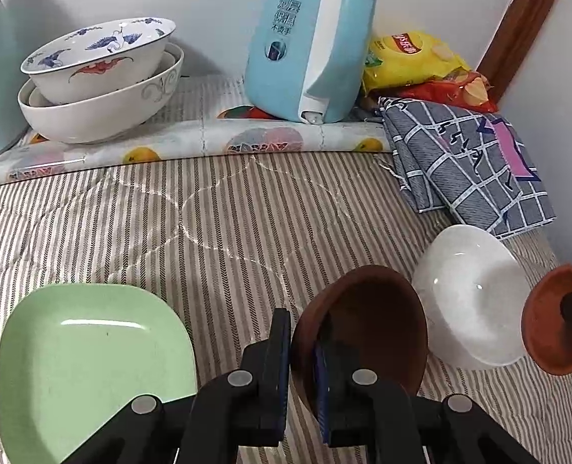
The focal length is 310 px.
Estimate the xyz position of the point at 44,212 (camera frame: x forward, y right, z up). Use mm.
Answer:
(229, -231, 21)

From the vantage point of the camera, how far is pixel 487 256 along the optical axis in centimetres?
23.6

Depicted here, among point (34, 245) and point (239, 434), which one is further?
point (34, 245)

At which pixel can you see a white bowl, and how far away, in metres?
(470, 292), 0.241 metres

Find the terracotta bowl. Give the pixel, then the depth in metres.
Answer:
(551, 327), 0.142 metres

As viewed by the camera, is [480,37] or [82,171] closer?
[82,171]

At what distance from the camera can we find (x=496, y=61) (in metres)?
0.454

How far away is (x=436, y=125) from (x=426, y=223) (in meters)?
0.120

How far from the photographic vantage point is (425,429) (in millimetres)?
59

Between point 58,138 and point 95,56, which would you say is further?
point 95,56

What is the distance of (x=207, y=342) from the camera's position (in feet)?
0.661

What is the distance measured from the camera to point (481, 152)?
13.27 inches

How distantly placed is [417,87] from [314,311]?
0.418 metres

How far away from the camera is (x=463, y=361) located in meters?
0.177

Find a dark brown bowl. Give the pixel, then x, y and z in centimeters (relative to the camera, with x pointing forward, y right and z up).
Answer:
(370, 327), at (13.3, 3.8, -4.4)

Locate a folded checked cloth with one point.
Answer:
[465,161]

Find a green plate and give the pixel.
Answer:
(87, 373)

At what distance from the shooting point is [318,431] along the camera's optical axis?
177 mm

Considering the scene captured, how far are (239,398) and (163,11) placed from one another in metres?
0.444

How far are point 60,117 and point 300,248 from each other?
0.249 meters

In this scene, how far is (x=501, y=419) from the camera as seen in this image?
0.627 feet

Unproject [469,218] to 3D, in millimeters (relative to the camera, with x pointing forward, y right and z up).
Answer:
(263, 178, 14)
